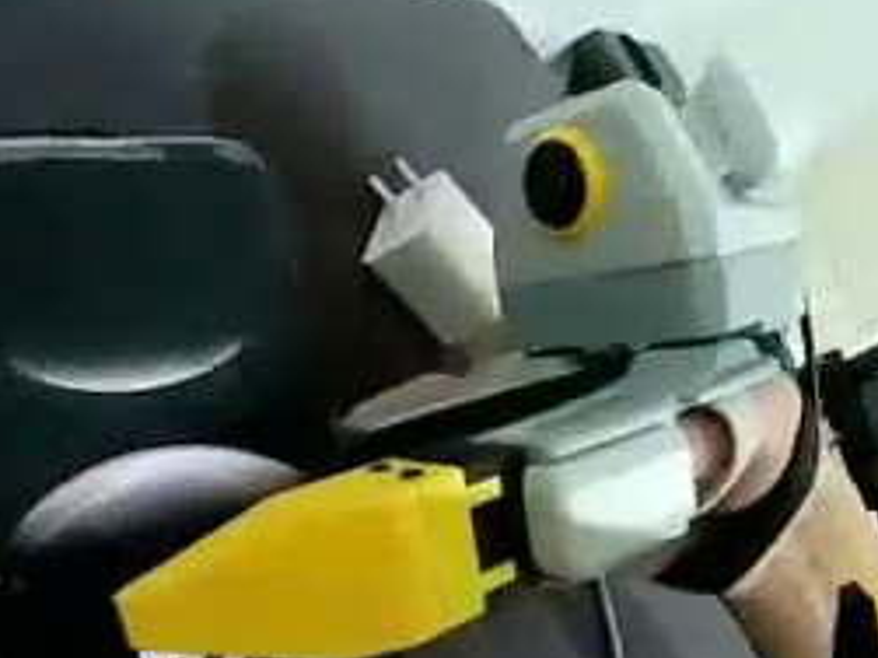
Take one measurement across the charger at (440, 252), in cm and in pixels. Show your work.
Physical span ≈ 4.4 cm
Opposite edges: (398, 295), (482, 211)
Apparent span = √((482 - 398)² + (295 - 211)²) = 119 px
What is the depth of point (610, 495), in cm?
11.1
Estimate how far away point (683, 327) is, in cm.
14.8
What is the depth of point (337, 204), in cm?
26.0
